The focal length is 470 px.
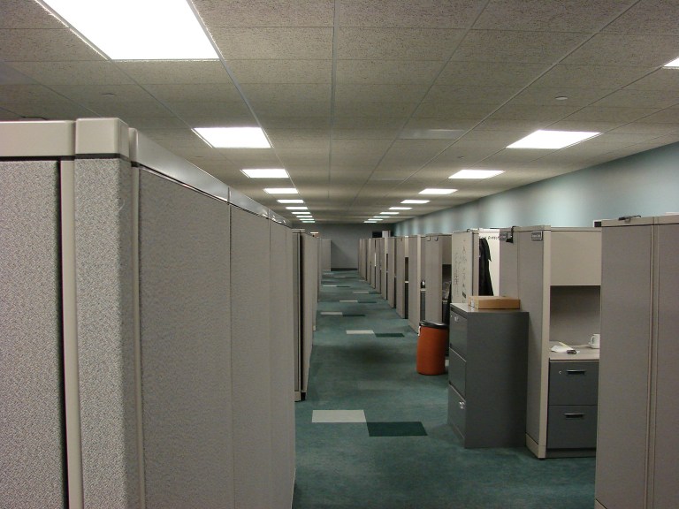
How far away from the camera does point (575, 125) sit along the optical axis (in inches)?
180

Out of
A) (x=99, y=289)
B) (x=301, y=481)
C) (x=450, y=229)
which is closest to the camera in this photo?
(x=99, y=289)

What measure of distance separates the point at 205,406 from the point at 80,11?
2513 mm

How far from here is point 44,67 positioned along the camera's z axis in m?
3.16

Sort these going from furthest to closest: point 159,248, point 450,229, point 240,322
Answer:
point 450,229, point 240,322, point 159,248

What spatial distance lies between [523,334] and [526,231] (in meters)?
0.71

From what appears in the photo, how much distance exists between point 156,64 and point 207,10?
36.5 inches

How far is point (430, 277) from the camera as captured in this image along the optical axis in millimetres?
6219

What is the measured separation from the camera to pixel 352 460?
9.83ft

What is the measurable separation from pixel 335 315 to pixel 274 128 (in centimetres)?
500

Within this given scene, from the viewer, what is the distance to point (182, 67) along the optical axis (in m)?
3.19

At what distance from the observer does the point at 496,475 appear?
2.81 m

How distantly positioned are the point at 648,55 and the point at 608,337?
6.27ft

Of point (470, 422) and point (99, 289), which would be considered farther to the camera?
point (470, 422)

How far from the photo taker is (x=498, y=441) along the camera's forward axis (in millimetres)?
3225

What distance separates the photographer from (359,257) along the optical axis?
2066 centimetres

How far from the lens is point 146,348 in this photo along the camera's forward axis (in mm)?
481

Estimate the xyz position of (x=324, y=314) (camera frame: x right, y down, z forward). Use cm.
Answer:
(-31, 119, 934)

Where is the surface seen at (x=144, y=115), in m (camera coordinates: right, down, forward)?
(-1.80, -1.29, 4.34)

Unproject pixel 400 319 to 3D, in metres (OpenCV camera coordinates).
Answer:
(1.12, 1.18, 8.55)

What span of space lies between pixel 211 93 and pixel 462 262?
115 inches

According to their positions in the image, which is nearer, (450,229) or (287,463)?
(287,463)
